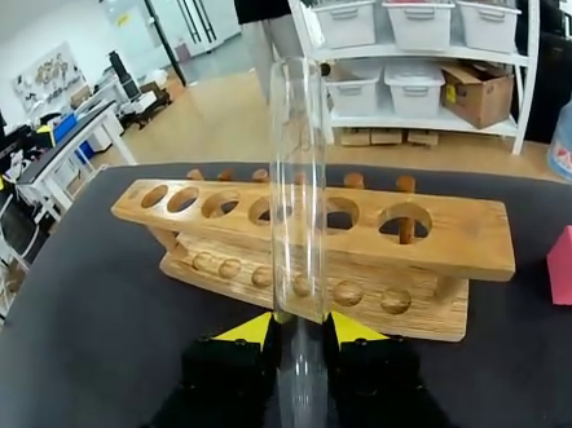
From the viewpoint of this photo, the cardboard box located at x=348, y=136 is 1.557 m away.
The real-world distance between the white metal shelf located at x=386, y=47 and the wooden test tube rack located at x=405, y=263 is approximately 1.291 m.
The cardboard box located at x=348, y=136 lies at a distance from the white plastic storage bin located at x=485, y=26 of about 1.005 m.
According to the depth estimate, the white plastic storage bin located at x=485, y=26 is 0.777 m from the camera.
